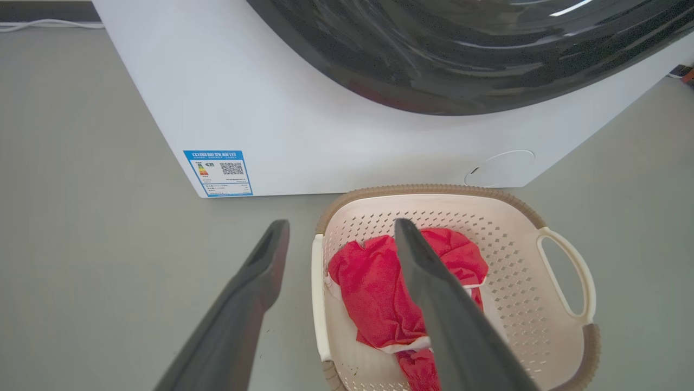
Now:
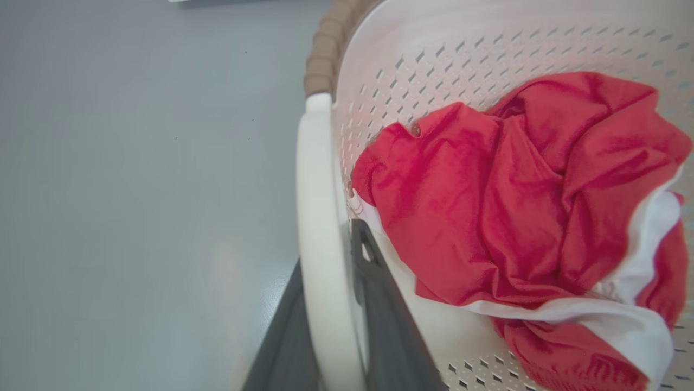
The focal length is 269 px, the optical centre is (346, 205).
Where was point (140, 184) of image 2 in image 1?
[222, 263]
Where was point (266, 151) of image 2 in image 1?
[294, 253]
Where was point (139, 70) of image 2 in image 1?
[234, 203]
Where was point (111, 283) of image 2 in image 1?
[193, 318]
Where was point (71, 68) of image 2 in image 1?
[198, 197]
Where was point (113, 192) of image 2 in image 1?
[207, 266]
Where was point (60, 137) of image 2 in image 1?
[184, 233]
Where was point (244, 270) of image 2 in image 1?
[270, 320]
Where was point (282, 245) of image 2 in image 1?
[294, 307]
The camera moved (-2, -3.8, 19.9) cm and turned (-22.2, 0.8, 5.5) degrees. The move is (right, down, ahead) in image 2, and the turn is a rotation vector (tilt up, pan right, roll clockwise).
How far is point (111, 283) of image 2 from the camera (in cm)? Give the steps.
Match in image 1: (193, 318)
Lens distortion: too large to triangulate
Depth ≈ 21.8 cm
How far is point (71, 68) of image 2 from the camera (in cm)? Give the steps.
Match in image 1: (198, 197)
Lens distortion: too large to triangulate
Depth ≈ 24.1 cm
